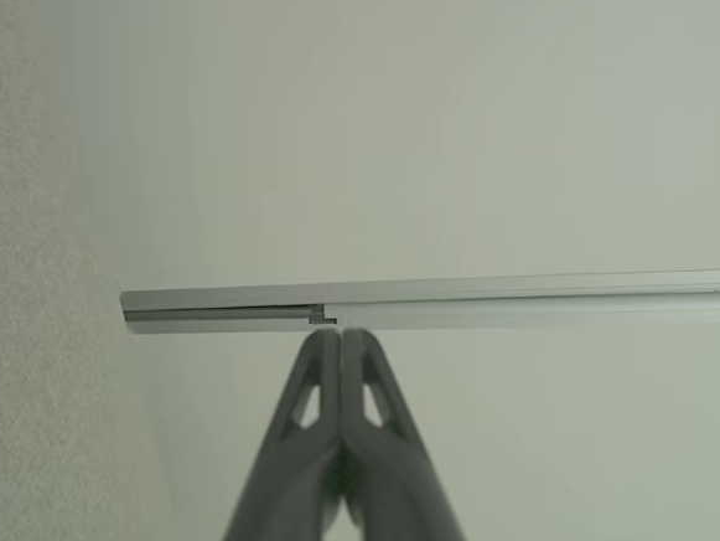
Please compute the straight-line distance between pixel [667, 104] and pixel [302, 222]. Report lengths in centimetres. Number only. 41.5
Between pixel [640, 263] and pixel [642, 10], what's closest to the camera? pixel [642, 10]
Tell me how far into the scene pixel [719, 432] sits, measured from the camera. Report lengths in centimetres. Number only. 80.9
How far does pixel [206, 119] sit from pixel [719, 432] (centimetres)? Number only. 77.2
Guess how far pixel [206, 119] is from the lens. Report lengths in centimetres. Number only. 66.8
